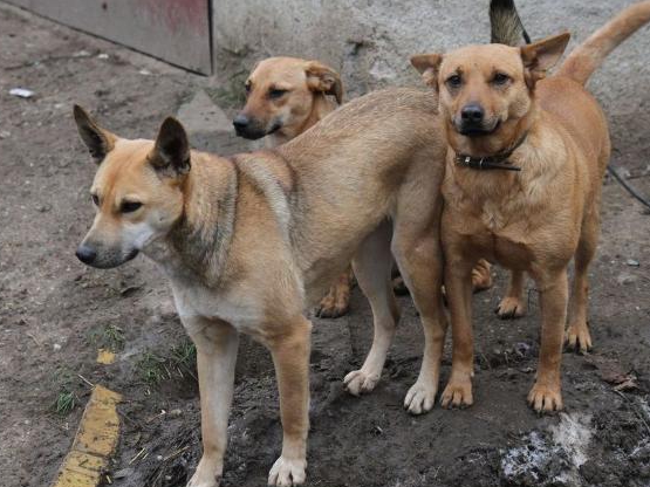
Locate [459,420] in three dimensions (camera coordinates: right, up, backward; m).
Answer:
(0.56, -0.74, -3.97)

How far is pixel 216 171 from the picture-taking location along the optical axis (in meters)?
3.59

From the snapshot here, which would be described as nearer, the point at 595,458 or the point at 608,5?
the point at 595,458

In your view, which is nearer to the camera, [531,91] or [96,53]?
[531,91]

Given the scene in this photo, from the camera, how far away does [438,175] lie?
3991mm

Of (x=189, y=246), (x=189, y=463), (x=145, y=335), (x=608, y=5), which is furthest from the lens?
(x=608, y=5)

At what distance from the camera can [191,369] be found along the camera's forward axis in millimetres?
4657

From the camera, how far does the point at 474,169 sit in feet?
12.1

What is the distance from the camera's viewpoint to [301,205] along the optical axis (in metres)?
3.79

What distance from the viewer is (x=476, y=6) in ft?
19.3

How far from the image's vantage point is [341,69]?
6.21 meters

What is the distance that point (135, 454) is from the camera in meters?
4.15

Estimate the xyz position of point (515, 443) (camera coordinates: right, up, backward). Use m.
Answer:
(0.77, -0.80, -3.84)

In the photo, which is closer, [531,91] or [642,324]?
[531,91]

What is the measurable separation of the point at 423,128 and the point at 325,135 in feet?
1.35

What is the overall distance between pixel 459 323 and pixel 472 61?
3.65 ft

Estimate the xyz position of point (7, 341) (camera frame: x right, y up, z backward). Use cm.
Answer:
(-162, -50, -489)

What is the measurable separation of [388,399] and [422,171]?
3.37ft

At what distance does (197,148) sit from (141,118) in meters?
0.83

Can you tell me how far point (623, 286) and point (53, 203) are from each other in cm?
355

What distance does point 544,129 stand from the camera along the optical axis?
12.3ft

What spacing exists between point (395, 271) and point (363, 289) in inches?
31.9

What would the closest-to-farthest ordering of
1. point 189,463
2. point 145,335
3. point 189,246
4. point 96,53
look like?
point 189,246 → point 189,463 → point 145,335 → point 96,53
